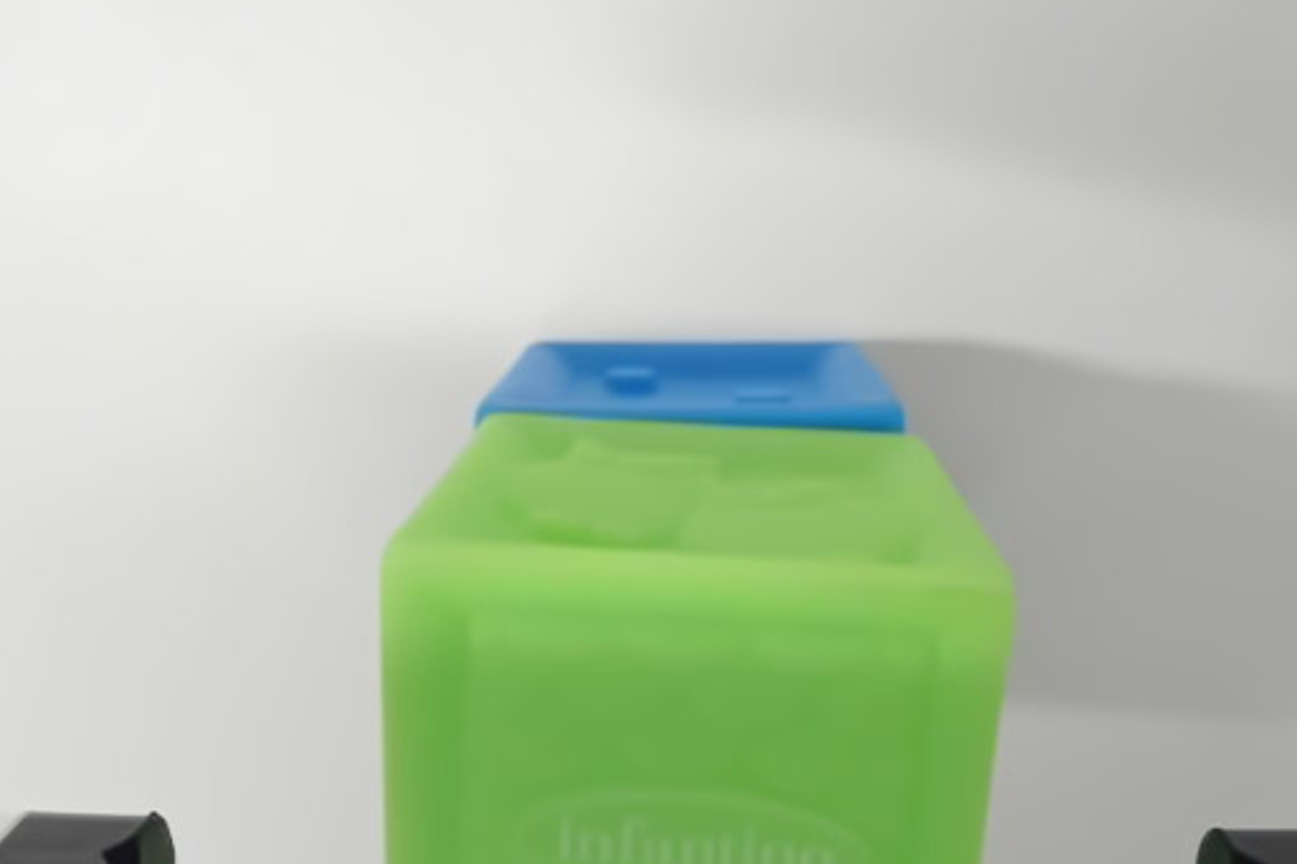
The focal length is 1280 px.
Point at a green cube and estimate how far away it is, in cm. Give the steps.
Location: (695, 660)
Edges: (385, 744), (990, 774)
Size in the image = sqrt((990 - 385)^2 + (774 - 744)^2) = 606 px
Actual size ≈ 5.3 cm
Distance = focal length * actual size / size in the image = 1280 * 5.3 / 606 = 11.2 cm
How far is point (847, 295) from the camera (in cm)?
20.7
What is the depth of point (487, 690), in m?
0.11
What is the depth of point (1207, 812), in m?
0.23
